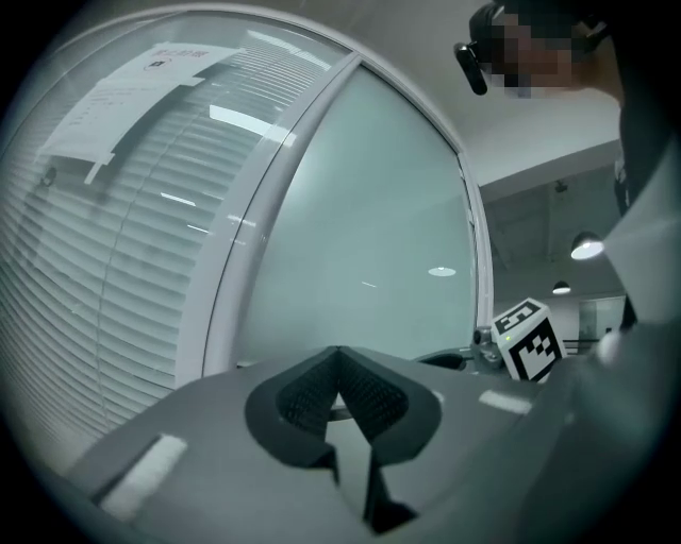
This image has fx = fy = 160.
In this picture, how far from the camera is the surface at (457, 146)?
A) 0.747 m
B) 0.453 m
A)
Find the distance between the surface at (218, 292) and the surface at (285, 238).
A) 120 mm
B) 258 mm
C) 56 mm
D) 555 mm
A)
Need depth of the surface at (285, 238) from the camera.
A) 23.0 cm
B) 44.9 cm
A)
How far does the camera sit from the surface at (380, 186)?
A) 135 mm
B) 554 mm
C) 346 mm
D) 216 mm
C)
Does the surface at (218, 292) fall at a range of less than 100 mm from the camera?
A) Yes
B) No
B)
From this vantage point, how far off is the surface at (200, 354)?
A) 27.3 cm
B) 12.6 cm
B)
